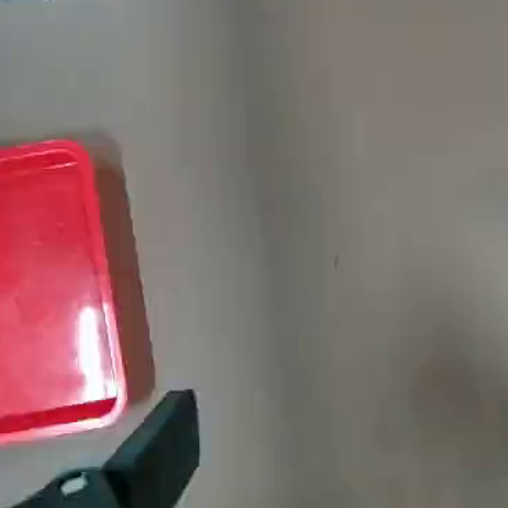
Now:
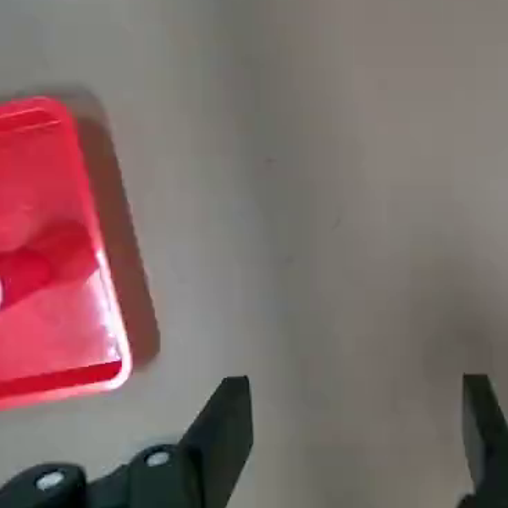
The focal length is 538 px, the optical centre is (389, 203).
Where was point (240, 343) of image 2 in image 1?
[234, 383]
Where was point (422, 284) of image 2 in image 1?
[414, 326]
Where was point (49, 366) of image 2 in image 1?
[38, 406]
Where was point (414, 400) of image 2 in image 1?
[404, 442]
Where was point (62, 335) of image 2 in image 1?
[56, 374]
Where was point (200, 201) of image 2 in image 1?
[204, 242]
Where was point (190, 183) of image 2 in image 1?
[196, 225]
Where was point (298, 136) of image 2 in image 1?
[301, 184]
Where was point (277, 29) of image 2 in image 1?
[286, 88]
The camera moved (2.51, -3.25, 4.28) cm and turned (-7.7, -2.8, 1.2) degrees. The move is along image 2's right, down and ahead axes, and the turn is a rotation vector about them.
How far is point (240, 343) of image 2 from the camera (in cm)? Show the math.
Match in image 1: (234, 383)
Lens distortion: small
Without the rotation = (234, 383) rotated by (7.7, 2.8, -1.2) degrees = (270, 307)
Shift in y = 307 − 343 = -36 px
Pixels from centre = 307 − 203 = 104 px
Depth = (focal length × move down − pixels from centre × move ahead) ÷ shift = (538 × (-3.25) − 104 × 4.28) ÷ (-36) = (-1748.5 − 445.12) ÷ (-36) = -2193.62 ÷ (-36) = 60.9 cm
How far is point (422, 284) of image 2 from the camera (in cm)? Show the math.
Match in image 1: (414, 326)
Lens distortion: small
Without the rotation = (414, 326) rotated by (7.7, 2.8, -1.2) degrees = (441, 251)
Shift in y = 251 − 284 = -33 px
Pixels from centre = 251 − 203 = 48 px
Depth = (focal length × move down − pixels from centre × move ahead) ÷ shift = (538 × (-3.25) − 48 × 4.28) ÷ (-33) = (-1748.5 − 205.44) ÷ (-33) = -1953.94 ÷ (-33) = 59.2 cm
